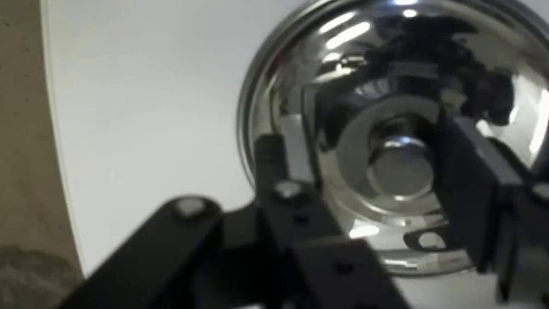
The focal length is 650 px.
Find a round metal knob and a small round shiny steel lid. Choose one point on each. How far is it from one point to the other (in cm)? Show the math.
Round metal knob: pixel (401, 173), depth: about 17.4 cm
Small round shiny steel lid: pixel (413, 46), depth: about 17.4 cm
Difference across the image: about 3.4 cm
Depth difference = 17.4 - 17.4 = 0.0 cm
Straight-line distance = sqrt(difference across the image^2 + depth difference^2) = sqrt(3.4^2 + 0.0^2) = 3.4 cm
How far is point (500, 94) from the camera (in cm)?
17.2
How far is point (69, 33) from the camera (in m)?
0.203
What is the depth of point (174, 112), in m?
0.206
